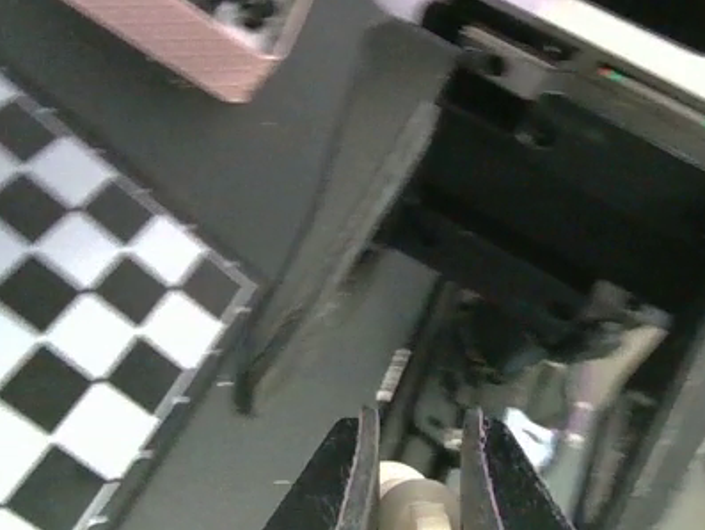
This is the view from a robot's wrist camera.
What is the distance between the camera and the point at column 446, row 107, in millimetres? 157 mm
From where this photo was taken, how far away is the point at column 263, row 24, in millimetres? 518 mm
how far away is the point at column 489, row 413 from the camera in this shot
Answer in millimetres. 492 mm
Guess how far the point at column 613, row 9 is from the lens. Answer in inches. 5.1 in
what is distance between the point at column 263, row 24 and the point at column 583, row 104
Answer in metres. 0.425 m
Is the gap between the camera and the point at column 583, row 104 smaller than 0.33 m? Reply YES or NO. YES
